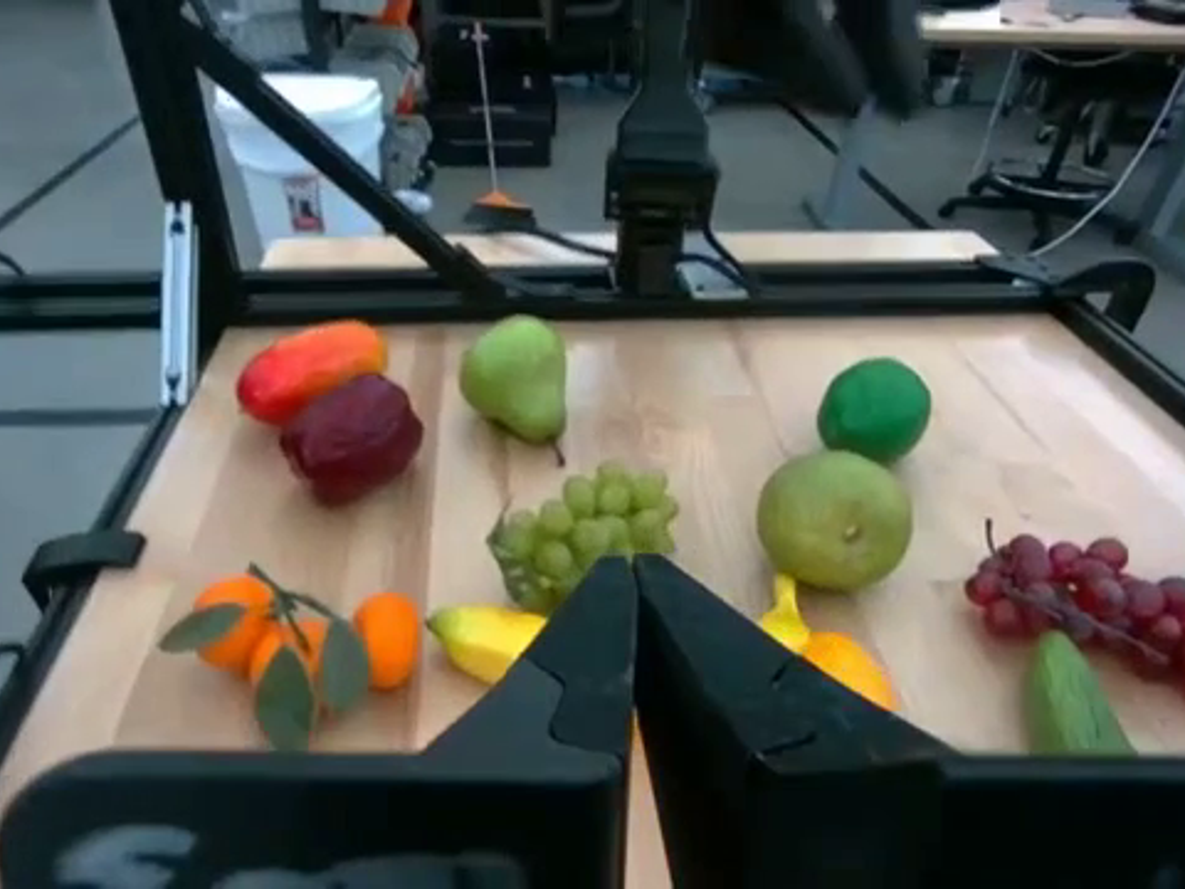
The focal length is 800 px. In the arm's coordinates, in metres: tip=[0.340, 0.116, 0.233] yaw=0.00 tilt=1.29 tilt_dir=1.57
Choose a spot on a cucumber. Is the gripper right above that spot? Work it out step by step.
Cucumber: pixel (1075, 727)
Going straight down, the gripper lands: below the image
Gap right in the image ≈ 0.211 m
Gap up in the image ≈ 0.122 m
Image right, in the arm's axes = (cos(yaw), sin(yaw)) = (cos(0.00), sin(0.00)) = (1.000, 0.000)
Image up, in the arm's axes = (-sin(yaw), cos(yaw)) = (0.000, 1.000)
Move = gap right * image right + gap up * image up = 0.211 * (1.000, 0.000) + 0.122 * (0.000, 1.000) = (0.211, 0.122) m
Goal = tip + move = (0.340, 0.116) + (0.211, 0.122) = (0.551, 0.238) m
Distance to move = sqrt(0.211^2 + 0.122^2) = 0.244 m
Lined up (within 0.02 m)? 0.244 >= 0.02, so no
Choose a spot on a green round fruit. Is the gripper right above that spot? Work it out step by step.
Green round fruit: pixel (833, 519)
Going straight down, the gripper lands: below the image
Gap right in the image ≈ 0.132 m
Gap up in the image ≈ 0.228 m
Image right, in the arm's axes = (cos(yaw), sin(yaw)) = (cos(0.00), sin(0.00)) = (1.000, 0.000)
Image up, in the arm's axes = (-sin(yaw), cos(yaw)) = (0.000, 1.000)
Move = gap right * image right + gap up * image up = 0.132 * (1.000, 0.000) + 0.228 * (0.000, 1.000) = (0.132, 0.228) m
Goal = tip + move = (0.340, 0.116) + (0.132, 0.228) = (0.472, 0.344) m
Distance to move = sqrt(0.132^2 + 0.228^2) = 0.263 m
Lined up (within 0.02 m)? 0.263 >= 0.02, so no
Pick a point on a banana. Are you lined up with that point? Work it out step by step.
Banana: pixel (487, 633)
Going straight down, the gripper lands: below the image
Gap right in the image ≈ -0.043 m
Gap up in the image ≈ 0.175 m
Image right, in the arm's axes = (cos(yaw), sin(yaw)) = (cos(0.00), sin(0.00)) = (1.000, 0.000)
Image up, in the arm's axes = (-sin(yaw), cos(yaw)) = (0.000, 1.000)
Move = gap right * image right + gap up * image up = -0.043 * (1.000, 0.000) + 0.175 * (0.000, 1.000) = (-0.043, 0.175) m
Goal = tip + move = (0.340, 0.116) + (-0.043, 0.175) = (0.297, 0.291) m
Distance to move = sqrt((-0.043)^2 + 0.175^2) = 0.180 m
Lined up (within 0.02 m)? 0.180 >= 0.02, so no
